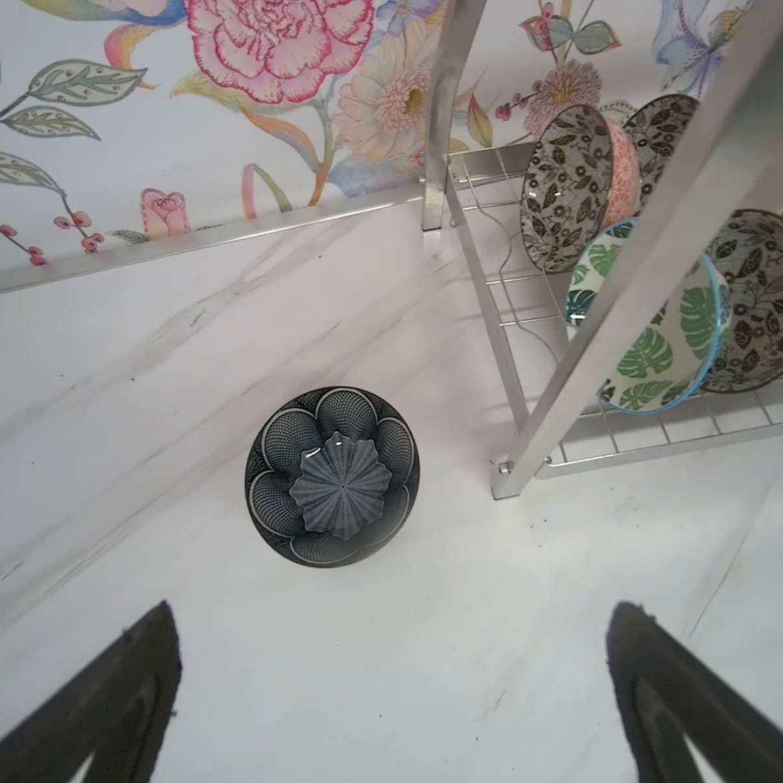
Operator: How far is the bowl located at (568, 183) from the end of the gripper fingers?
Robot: Around 39.5 centimeters.
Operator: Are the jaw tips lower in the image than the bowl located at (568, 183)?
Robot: Yes.
